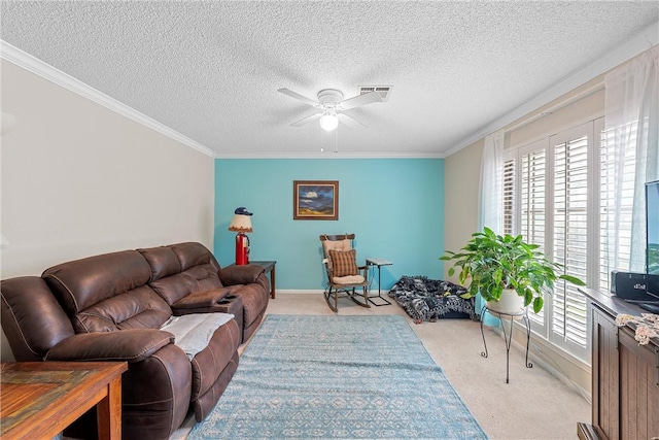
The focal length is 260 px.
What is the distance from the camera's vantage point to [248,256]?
446 centimetres

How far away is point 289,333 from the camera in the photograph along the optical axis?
3.05m

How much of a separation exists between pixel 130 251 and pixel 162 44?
5.75ft

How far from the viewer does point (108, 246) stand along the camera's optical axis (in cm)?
248

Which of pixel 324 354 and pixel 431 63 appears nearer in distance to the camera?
pixel 431 63

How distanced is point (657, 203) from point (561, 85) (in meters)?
1.39

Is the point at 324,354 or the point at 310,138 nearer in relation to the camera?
the point at 324,354

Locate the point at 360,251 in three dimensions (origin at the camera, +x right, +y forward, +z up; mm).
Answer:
(569, 4730, -579)

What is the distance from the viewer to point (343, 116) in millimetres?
2965

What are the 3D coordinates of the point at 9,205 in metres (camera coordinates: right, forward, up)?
(-2.11, 1.72, 0.10)

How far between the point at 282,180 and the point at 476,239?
329 cm

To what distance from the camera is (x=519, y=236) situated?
2230 mm

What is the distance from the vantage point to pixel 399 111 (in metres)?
2.77

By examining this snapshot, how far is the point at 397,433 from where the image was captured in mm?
1648

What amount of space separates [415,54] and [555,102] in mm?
1524

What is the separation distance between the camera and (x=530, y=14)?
4.62 feet

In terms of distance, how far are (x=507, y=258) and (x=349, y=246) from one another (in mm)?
2592

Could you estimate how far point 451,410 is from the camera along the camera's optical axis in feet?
6.03

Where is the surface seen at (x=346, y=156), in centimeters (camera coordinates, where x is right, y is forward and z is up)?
(30, 464, 114)

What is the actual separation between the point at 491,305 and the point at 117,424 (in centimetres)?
272

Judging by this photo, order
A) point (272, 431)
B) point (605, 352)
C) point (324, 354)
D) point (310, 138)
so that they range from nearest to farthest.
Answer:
point (605, 352)
point (272, 431)
point (324, 354)
point (310, 138)

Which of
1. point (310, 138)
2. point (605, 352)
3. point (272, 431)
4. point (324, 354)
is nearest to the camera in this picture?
point (605, 352)
